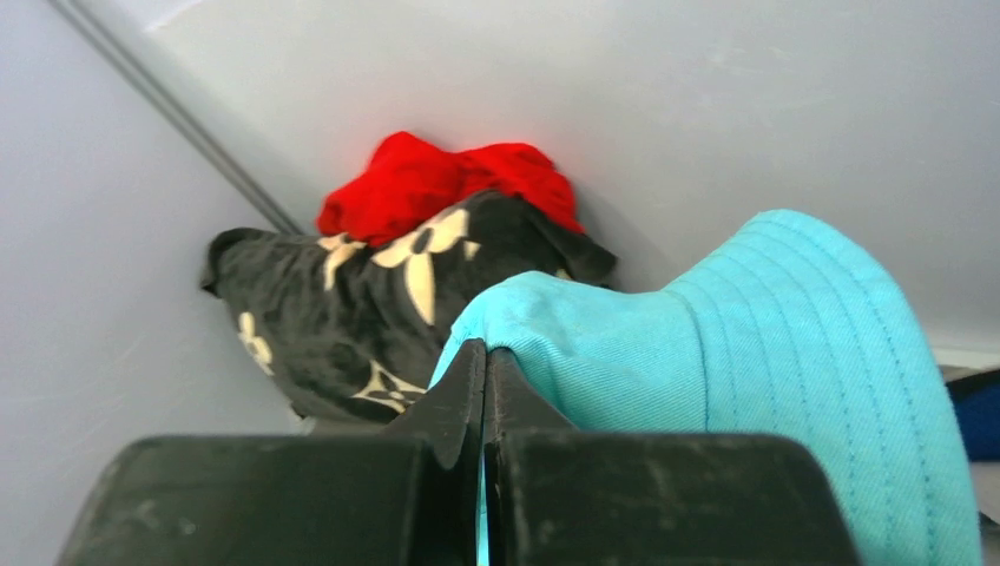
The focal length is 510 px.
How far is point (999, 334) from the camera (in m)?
0.520
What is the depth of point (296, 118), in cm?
68.5
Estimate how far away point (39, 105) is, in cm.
67.8
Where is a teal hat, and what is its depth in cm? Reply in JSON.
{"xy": [772, 347], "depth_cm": 14.3}
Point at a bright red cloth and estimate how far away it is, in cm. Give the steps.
Pixel: (418, 177)
Edges: (332, 192), (564, 177)
Size in pixels = sqrt((564 - 332)^2 + (192 - 177)^2) = 232 px
Physical size: about 28.2 cm
Distance = focal length * physical size / size in pixels = 510 * 28.2 / 232 = 62.0 cm
